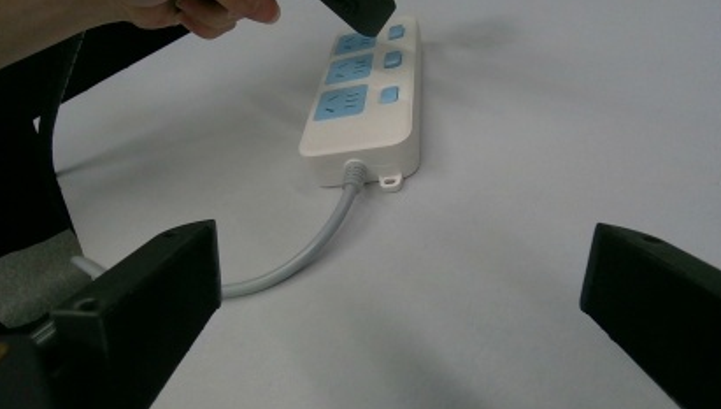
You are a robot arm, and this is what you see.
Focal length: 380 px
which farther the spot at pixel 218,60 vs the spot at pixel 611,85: The spot at pixel 218,60
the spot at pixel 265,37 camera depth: 44.1 cm
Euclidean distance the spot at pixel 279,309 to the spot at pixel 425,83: 19.3 cm
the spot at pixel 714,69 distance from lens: 21.1 cm
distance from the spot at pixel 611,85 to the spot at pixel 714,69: 4.9 cm
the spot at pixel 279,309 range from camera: 19.6 cm
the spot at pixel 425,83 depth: 28.6 cm
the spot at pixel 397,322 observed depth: 17.4 cm
